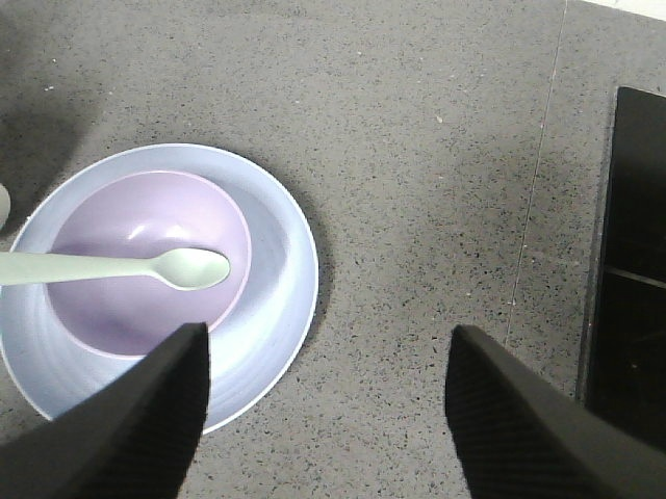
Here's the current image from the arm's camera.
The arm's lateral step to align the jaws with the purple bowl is 0.140 meters to the left.
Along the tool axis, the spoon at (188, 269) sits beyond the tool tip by 0.248 meters.
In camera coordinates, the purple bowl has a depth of 0.404 meters.
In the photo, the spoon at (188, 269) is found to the left of the gripper.
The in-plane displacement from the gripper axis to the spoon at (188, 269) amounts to 0.104 meters to the left and 0.093 meters down.
